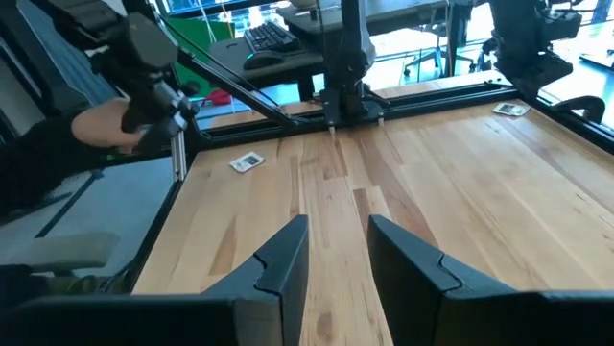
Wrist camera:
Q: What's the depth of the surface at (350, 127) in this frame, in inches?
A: The depth of the surface at (350, 127) is 26.8 inches.
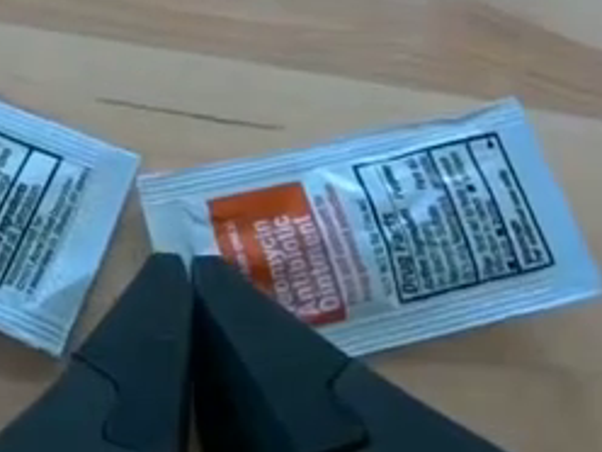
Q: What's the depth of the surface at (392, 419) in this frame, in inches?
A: The depth of the surface at (392, 419) is 2.7 inches.
